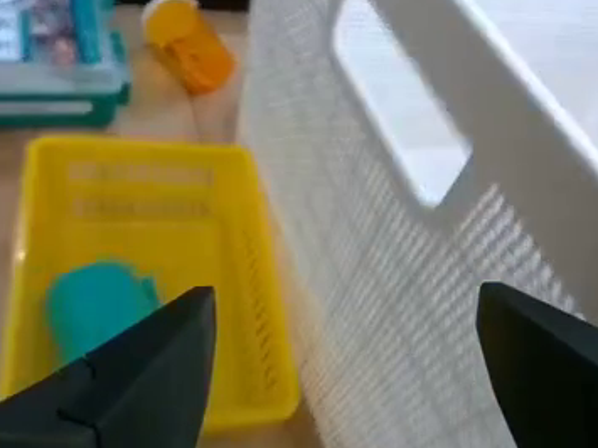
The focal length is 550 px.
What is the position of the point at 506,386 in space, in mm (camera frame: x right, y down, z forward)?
(36, 28, 95)

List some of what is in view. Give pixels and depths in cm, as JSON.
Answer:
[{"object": "small yellow basket", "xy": [219, 234], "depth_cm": 32.6}, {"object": "teal-green roll", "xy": [98, 309], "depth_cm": 24.1}]

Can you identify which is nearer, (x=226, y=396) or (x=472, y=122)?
(x=472, y=122)

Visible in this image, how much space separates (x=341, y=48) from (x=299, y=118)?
0.051 m

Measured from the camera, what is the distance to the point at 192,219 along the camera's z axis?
0.329m

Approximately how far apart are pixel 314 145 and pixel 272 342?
0.094 m

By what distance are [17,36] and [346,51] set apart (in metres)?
0.238

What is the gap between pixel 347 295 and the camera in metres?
0.223

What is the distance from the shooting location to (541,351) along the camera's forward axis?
0.274 feet

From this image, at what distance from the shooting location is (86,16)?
0.363m

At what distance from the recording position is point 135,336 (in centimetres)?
8.1

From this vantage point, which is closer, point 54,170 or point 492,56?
point 492,56

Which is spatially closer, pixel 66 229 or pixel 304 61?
pixel 304 61

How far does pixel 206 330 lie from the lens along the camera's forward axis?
0.096 metres

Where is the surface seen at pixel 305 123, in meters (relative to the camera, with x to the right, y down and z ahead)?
(0.003, -0.043, 0.237)

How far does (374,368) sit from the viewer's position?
0.209 metres

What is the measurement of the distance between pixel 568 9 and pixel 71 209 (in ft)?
1.133

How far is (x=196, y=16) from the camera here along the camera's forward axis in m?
0.426
